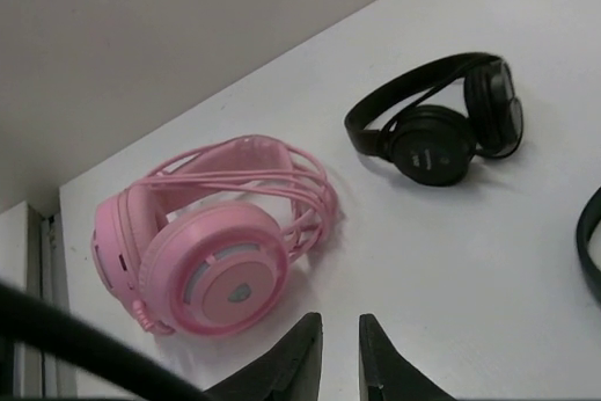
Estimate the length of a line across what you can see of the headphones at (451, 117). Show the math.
Real span ≈ 12.1 cm
Edges: (375, 156), (514, 86)
Span in pixels = √((514 - 375)² + (156 - 86)²) = 156 px
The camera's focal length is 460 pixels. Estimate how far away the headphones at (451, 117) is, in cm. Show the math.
Distance from the camera = focal length × real span / span in pixels = 460 × 12.1 / 156 = 35.7 cm
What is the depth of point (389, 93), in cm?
46.9
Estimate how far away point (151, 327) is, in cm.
30.9
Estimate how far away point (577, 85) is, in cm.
41.0
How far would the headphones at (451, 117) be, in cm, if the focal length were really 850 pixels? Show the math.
Distance from the camera = focal length × real span / span in pixels = 850 × 12.1 / 156 = 65.9 cm
